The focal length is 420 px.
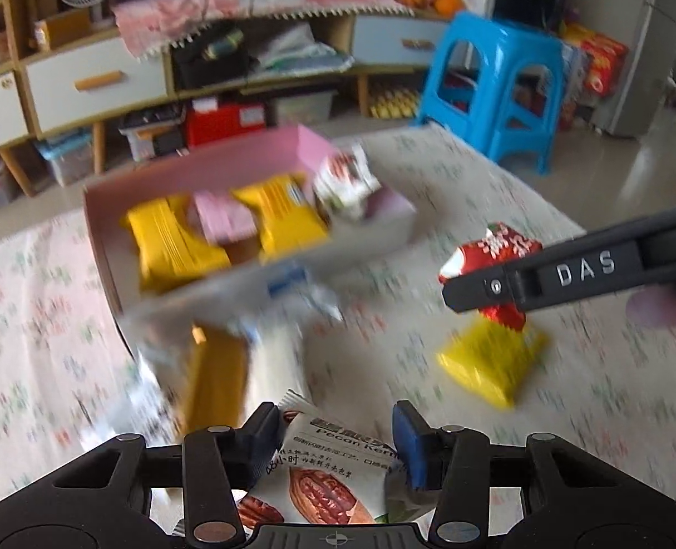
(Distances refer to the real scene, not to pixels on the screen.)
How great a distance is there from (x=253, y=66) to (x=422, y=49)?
575 millimetres

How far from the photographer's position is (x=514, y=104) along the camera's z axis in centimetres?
129.9

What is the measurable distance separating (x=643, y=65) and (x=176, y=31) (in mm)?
2000

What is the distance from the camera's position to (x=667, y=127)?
8.034 ft

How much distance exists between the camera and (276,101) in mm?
1177

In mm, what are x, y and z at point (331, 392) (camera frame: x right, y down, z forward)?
(-4, 77, 263)

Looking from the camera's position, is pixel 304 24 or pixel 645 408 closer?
pixel 645 408

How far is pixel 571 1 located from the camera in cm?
131.1

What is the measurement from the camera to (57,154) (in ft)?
3.068

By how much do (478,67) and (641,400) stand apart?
1461 mm

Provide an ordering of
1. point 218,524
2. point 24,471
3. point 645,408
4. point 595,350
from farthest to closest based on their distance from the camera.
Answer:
point 595,350 → point 645,408 → point 24,471 → point 218,524

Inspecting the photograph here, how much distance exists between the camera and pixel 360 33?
111.4 cm

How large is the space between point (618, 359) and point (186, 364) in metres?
0.348

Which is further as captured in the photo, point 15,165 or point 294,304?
point 15,165

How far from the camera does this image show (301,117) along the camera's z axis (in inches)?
49.93

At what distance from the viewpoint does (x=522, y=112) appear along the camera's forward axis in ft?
4.183

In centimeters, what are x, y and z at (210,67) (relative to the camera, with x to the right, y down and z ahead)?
(-33.7, -56.0, 98.0)

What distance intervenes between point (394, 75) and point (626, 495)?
165.8 centimetres

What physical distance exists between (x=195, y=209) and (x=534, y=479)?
0.324 m

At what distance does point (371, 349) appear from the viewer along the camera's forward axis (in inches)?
11.49

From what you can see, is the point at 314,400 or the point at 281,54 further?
the point at 281,54

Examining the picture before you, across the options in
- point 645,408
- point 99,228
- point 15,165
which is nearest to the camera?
point 645,408

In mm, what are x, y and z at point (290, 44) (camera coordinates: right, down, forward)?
(-138, -683, 1089)
